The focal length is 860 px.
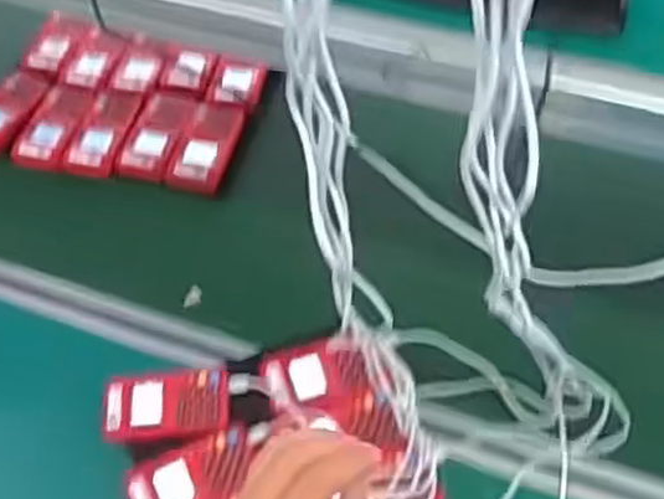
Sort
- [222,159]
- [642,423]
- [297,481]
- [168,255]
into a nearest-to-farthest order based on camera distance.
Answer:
[297,481] < [642,423] < [222,159] < [168,255]

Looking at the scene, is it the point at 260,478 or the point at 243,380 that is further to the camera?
the point at 243,380

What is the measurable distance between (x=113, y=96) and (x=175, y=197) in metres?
0.159

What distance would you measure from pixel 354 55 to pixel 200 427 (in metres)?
0.467

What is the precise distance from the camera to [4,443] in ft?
3.456

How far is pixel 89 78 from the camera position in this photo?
1089 mm

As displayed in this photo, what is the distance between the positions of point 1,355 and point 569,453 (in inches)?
26.00

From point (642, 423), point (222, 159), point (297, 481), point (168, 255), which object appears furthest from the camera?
point (168, 255)

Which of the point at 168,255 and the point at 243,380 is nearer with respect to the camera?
the point at 243,380

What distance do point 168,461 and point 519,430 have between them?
1.093ft

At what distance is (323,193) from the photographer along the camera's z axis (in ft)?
1.425

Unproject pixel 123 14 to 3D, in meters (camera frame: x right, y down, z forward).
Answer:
(-0.128, -0.145, 0.523)

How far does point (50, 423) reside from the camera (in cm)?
109.3

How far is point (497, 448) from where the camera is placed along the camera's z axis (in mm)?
831

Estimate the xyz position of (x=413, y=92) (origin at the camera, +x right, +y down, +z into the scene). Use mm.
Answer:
(47, -91, 500)

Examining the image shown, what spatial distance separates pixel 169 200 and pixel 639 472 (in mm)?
595

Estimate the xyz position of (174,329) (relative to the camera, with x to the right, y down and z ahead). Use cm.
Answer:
(-21.3, 10.8, 116.4)

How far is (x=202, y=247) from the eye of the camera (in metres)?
1.084

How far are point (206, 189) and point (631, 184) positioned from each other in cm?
53.1

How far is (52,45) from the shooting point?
1129 mm

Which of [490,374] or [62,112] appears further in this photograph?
[62,112]

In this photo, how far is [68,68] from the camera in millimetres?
1100

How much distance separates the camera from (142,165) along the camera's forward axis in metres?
1.020
